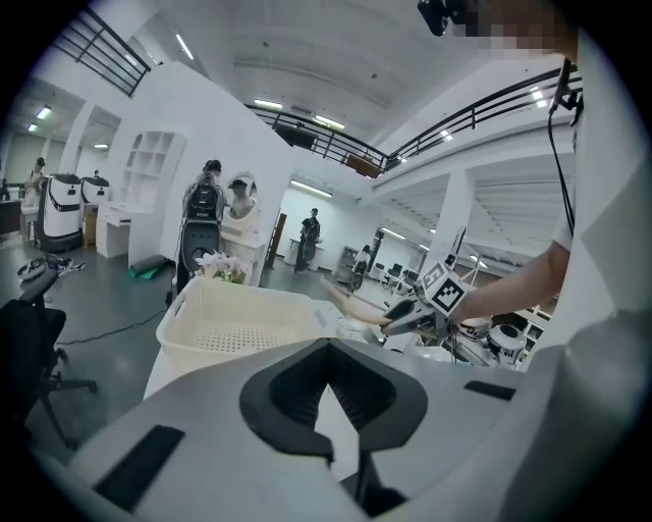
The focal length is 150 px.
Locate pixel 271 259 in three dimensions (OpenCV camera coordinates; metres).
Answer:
(-1.261, -0.092, 3.507)

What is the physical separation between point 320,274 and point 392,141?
4843 mm

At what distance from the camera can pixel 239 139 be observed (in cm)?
157.2

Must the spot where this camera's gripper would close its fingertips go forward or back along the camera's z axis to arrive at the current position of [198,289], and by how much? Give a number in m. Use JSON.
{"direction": "forward", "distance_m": 0.244}

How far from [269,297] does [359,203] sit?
4576 mm

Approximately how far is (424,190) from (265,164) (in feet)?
8.33

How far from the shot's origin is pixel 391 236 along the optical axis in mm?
4681

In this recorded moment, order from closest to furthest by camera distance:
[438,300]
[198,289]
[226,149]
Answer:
[438,300], [198,289], [226,149]

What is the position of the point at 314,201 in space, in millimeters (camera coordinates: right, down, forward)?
(-316, -1809, 4294)

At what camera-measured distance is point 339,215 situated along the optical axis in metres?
4.50

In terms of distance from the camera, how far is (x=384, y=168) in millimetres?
3491

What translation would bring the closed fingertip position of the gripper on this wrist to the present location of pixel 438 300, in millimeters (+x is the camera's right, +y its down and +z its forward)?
(205, 16, 137)

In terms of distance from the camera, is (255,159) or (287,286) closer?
(255,159)

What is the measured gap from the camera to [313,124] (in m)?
3.04

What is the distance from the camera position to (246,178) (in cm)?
173.4

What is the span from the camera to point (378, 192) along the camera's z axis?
3224mm

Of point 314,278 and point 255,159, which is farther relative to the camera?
point 314,278

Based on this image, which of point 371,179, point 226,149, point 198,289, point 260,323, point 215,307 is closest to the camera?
point 198,289

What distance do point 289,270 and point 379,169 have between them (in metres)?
3.45

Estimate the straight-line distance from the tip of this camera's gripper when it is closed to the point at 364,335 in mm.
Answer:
2286

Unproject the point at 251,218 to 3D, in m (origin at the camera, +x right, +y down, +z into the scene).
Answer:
(-0.966, -0.585, 1.857)

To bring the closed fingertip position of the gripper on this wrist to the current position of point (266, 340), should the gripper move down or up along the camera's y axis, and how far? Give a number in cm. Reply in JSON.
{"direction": "down", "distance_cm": 18.4}

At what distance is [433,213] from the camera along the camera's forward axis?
3.25 meters

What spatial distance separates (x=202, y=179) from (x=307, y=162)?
9.080 feet

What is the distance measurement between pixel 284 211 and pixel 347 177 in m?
1.96

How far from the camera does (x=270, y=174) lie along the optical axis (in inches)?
71.65
